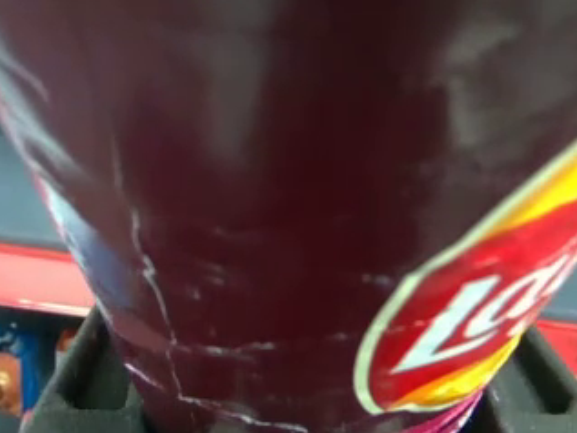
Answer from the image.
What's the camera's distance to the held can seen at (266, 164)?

About 39mm.

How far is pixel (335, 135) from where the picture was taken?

About 37mm.

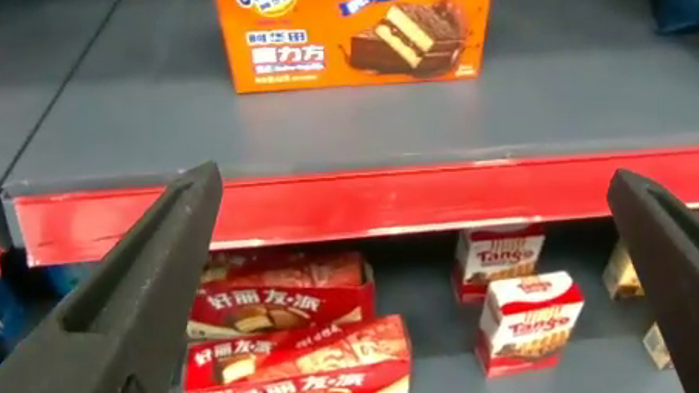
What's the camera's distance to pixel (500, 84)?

About 366mm.

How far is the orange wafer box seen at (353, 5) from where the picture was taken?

About 332mm.

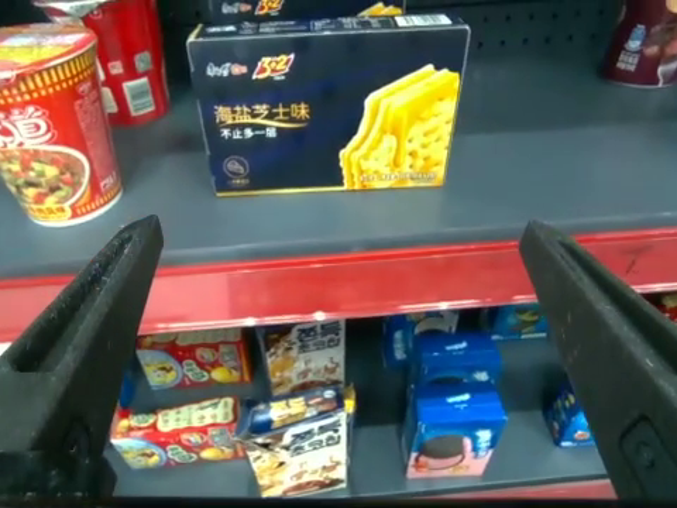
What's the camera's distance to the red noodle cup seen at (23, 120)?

About 243mm.

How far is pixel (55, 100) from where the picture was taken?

About 247mm.

